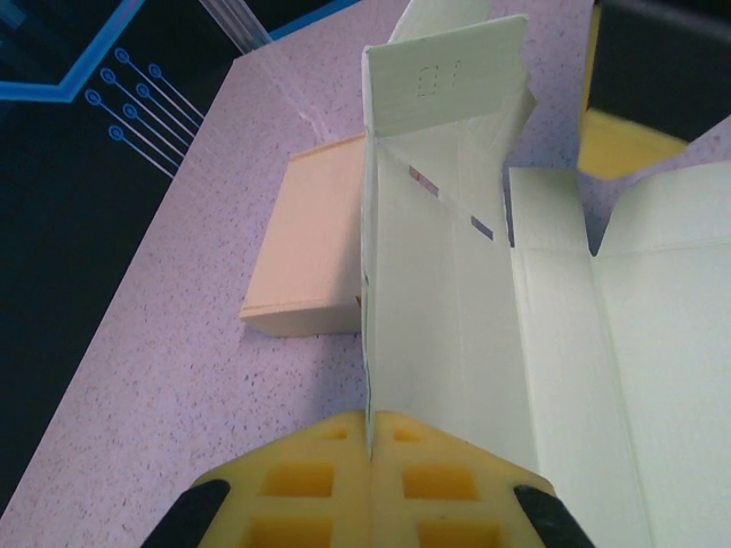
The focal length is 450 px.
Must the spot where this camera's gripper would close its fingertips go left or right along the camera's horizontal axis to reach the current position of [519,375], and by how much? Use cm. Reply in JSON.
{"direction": "right", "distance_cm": 6.1}

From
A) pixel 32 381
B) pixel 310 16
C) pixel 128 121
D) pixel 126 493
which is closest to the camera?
pixel 126 493

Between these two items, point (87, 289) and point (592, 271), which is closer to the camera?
point (592, 271)

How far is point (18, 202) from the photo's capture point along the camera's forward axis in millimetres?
438

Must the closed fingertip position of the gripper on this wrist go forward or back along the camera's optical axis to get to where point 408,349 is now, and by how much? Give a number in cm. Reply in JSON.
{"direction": "forward", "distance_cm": 3.5}

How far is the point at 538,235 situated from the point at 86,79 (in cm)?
53.5

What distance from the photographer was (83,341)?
477 mm

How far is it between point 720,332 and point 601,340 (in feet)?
0.145

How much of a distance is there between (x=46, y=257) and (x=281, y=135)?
0.277 meters

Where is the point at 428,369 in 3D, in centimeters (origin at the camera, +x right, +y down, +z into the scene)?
(1.9, 2.9, 13.4)

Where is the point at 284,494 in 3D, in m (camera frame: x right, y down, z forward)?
(-0.013, 0.036, 0.071)

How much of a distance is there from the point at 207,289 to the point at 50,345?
184 millimetres

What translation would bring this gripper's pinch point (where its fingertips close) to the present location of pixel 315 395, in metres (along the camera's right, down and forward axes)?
(-0.035, 0.048, 0.205)

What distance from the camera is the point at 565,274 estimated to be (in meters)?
0.205

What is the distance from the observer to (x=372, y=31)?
514mm

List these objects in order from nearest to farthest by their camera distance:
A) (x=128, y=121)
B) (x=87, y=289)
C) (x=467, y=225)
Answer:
(x=467, y=225) < (x=87, y=289) < (x=128, y=121)

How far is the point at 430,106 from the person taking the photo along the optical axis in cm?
15.6

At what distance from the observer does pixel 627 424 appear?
178mm

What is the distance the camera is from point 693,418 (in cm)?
17.0

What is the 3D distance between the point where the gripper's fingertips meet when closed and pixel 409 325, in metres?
0.045

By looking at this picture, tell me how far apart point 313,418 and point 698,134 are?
0.248 m

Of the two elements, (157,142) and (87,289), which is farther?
(157,142)

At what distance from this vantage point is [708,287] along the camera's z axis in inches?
7.46

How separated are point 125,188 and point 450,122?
1.594 ft

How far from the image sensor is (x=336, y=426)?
0.268ft

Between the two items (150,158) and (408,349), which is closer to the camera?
(408,349)

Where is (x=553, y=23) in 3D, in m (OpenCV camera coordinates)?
(0.156, -0.208, 0.366)
